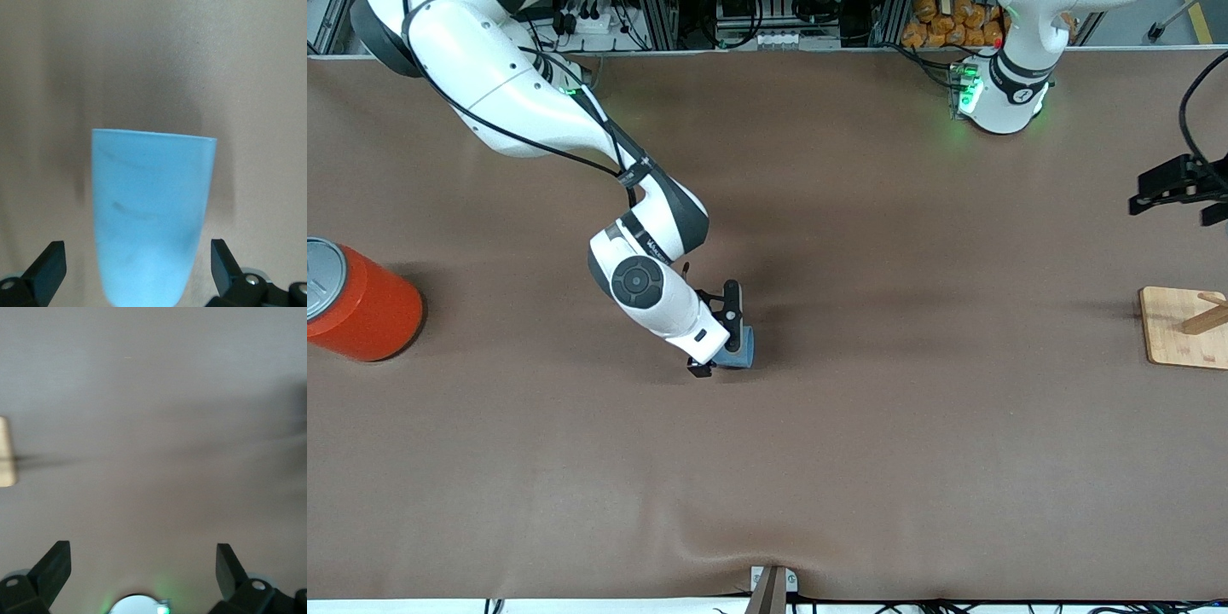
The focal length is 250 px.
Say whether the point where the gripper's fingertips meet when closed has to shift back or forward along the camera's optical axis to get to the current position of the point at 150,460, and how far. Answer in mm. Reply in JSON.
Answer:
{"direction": "forward", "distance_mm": 447}

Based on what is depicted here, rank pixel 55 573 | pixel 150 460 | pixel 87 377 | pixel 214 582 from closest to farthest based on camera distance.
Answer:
pixel 55 573, pixel 87 377, pixel 150 460, pixel 214 582

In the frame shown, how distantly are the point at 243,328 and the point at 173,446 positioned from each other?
309mm

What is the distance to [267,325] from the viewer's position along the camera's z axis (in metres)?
0.56

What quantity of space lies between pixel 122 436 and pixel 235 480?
31.6cm

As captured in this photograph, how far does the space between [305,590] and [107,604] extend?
74.4cm

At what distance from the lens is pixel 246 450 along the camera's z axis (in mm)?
633

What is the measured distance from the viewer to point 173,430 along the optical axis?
597mm

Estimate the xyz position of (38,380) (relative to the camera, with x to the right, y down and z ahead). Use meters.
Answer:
(-0.246, -0.170, 0.534)

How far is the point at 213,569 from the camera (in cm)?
72.4

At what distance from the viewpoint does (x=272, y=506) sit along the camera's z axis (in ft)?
2.26

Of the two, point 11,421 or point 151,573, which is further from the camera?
point 151,573

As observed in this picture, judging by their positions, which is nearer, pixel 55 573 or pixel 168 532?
pixel 55 573

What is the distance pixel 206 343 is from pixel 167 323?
0.10m

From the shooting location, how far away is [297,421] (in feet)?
2.06

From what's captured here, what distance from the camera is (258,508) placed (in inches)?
26.99

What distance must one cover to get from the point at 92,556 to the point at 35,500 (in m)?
0.21

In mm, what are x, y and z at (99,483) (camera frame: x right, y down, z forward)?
(-132, 56, 611)

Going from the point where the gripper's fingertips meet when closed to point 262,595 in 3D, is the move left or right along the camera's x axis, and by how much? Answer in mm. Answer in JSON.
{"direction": "right", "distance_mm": 51}

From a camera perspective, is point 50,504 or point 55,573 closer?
point 55,573

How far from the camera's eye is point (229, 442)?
0.62m

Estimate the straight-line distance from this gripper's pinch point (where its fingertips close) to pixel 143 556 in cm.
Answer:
55.8

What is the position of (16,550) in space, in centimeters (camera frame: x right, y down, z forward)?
(-35.1, 23.0, 63.5)

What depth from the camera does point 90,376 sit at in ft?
1.78

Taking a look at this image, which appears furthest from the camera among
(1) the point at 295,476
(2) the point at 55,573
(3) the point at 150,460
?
(1) the point at 295,476

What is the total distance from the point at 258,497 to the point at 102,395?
1.602 feet

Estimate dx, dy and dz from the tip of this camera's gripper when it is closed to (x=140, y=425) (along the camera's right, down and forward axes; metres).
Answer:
(-0.023, -0.146, 0.421)
